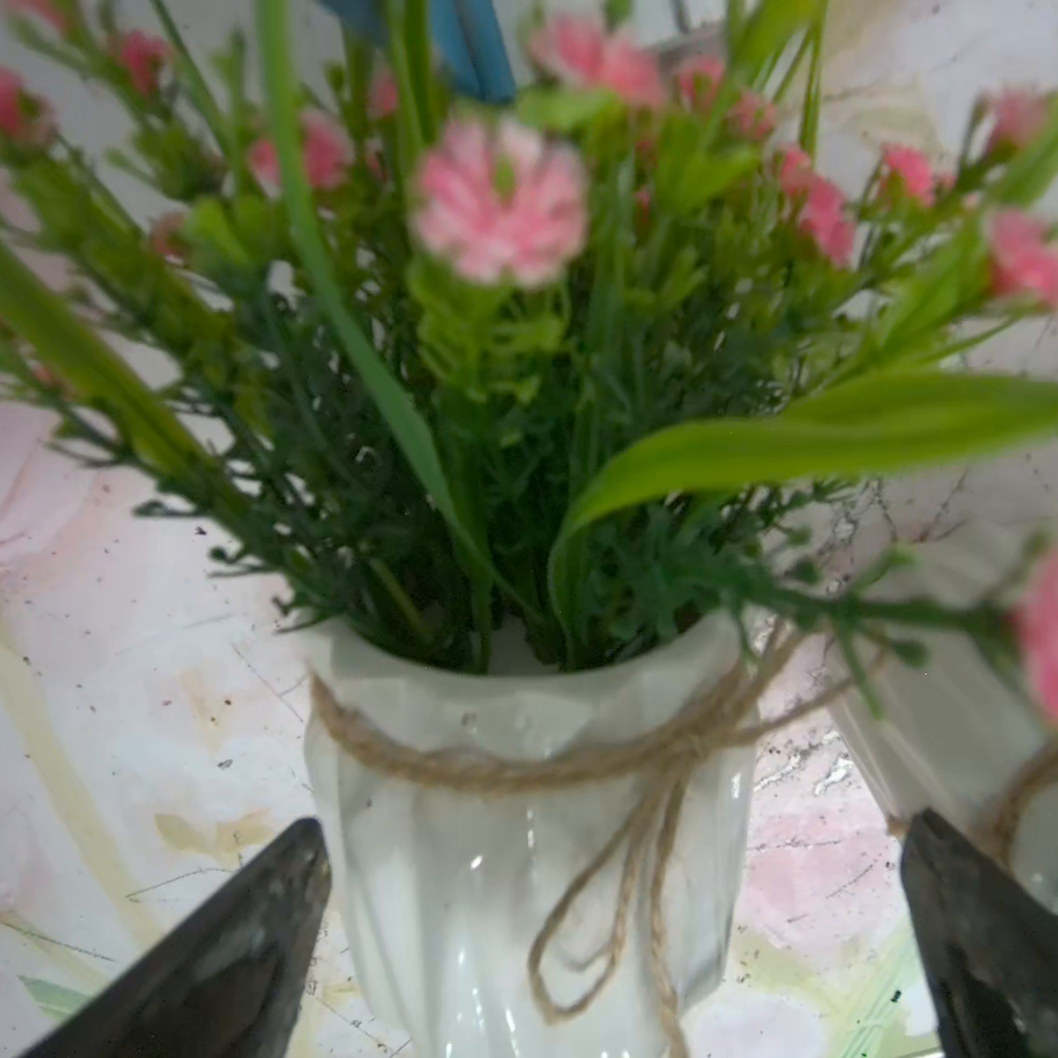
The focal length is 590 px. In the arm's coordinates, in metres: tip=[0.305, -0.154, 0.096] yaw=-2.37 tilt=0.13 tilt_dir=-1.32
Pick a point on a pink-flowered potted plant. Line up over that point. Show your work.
Pink-flowered potted plant: pixel (512, 825)
Where the gripper would land: (600, 601)
Offset right in the image: about -0.016 m
Offset up in the image: about 0.012 m (measured in the arm's xy plane; from this camera angle, the point appears below the landing spot)
Image right, in the arm's axes = (cos(yaw), sin(yaw)) = (cos(-2.37), sin(-2.37)) = (-0.717, -0.697)
Image up, in the arm's axes = (-sin(yaw), cos(yaw)) = (0.697, -0.717)
Move = offset right * image right + offset up * image up = -0.016 * (-0.717, -0.697) + 0.012 * (0.697, -0.717) = (0.020, 0.003) m
New position = tip + move = (0.305, -0.154) + (0.020, 0.003) = (0.325, -0.151) m
Distance to move = sqrt(0.020^2 + 0.003^2) = 0.02022 m
Lined up already (within 0.02 m)? 0.02022 >= 0.02, so no
